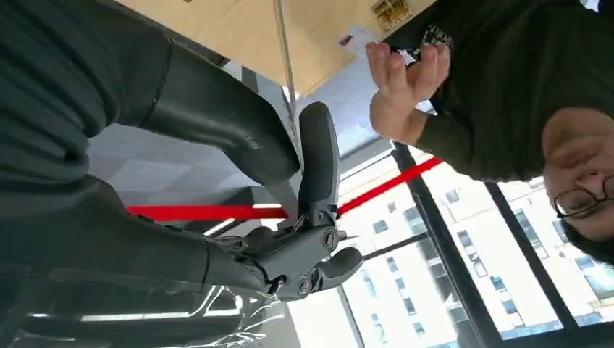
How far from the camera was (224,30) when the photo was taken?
18.67 inches

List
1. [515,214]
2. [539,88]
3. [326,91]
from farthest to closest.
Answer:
1. [515,214]
2. [326,91]
3. [539,88]

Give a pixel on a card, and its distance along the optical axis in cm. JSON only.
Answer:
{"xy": [358, 39], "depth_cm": 60.8}

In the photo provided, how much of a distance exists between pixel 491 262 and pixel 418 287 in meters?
0.748

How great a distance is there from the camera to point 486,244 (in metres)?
2.917

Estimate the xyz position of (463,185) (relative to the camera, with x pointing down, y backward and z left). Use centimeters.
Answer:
(9.1, -315.0, -156.9)

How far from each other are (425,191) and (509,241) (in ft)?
2.838

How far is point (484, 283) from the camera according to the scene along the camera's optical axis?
2848mm

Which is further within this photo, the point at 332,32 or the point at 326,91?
the point at 326,91

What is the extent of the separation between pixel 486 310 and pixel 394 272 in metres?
0.924

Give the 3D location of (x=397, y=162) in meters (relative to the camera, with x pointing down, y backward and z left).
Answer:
(-0.149, -3.480, -0.995)

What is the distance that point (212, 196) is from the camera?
319.7 cm

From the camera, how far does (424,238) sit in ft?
10.849

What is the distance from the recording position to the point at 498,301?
2.745 m

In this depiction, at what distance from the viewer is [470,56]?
767mm

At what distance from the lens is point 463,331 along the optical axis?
2946mm

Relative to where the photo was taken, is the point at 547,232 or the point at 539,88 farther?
the point at 547,232

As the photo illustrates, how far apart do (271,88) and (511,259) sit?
2.623m
